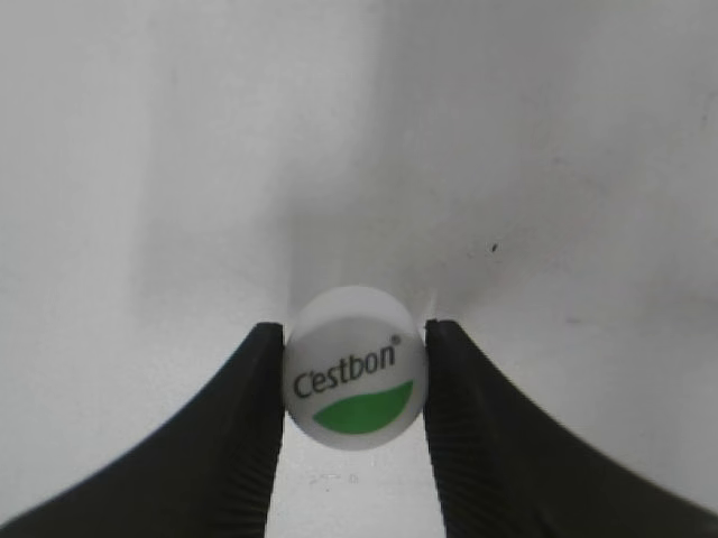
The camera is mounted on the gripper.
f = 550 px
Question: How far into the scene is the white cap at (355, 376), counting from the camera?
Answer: 0.102m

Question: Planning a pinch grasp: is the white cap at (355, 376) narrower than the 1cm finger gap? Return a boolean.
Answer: False

